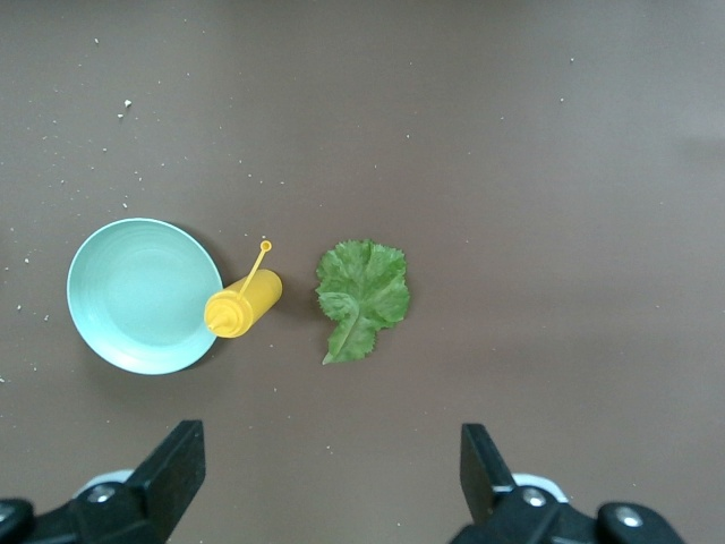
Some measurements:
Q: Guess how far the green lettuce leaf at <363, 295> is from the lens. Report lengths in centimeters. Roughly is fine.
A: 55 cm
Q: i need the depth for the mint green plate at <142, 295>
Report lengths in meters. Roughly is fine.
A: 0.56 m
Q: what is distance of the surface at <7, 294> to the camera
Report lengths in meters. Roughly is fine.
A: 0.57 m
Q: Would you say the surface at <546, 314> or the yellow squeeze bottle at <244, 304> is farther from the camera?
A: the surface at <546, 314>
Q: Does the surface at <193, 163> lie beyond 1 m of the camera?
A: no
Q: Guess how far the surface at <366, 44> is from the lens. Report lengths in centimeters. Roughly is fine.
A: 51 cm
